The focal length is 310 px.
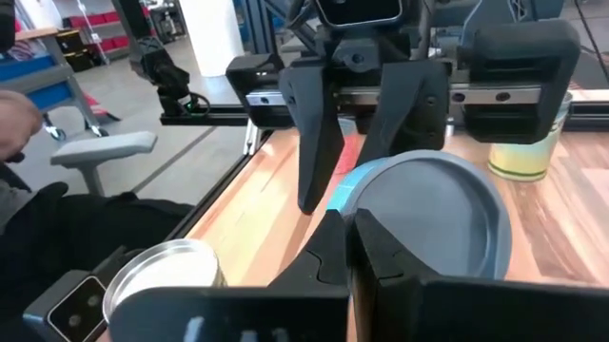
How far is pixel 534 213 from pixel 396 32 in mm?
265

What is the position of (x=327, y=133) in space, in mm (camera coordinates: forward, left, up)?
(165, -11, 22)

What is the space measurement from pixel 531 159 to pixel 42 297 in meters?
0.479

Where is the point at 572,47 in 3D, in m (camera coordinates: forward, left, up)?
(0.137, -0.119, 0.057)

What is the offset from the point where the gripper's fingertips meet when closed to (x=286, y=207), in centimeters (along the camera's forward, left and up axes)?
(27.0, 3.6, -2.3)

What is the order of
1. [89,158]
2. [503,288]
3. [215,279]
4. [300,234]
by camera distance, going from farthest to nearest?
[89,158] > [300,234] > [215,279] > [503,288]

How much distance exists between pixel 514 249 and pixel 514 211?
0.057 metres

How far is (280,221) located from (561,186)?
0.320 m

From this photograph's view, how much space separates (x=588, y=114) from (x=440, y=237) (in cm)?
49.5

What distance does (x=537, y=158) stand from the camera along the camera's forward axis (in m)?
0.345

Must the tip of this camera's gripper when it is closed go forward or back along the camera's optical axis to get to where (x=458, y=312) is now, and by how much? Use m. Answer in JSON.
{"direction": "back", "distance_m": 0.073}

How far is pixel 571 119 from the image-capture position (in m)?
0.449

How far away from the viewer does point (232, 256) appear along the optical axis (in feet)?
1.058

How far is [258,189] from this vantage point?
0.423 meters

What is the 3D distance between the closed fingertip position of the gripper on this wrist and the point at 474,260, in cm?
6.1

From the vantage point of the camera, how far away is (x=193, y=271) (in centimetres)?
18.6

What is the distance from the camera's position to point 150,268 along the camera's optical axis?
0.644 ft

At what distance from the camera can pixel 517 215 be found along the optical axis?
1.038 feet

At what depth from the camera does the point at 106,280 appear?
251 millimetres

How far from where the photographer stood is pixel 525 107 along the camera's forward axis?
0.535 ft

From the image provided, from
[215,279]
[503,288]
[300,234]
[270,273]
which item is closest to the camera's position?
[503,288]

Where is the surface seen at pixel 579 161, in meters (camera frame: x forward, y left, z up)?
(0.374, -0.333, 0.015)

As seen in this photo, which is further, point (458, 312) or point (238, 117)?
point (238, 117)

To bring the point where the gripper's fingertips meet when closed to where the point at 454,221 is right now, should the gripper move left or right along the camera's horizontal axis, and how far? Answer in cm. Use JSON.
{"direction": "right", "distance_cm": 4.9}

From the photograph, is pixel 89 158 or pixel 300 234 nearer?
pixel 300 234

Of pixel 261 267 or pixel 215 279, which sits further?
pixel 261 267

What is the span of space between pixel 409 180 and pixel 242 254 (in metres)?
0.244
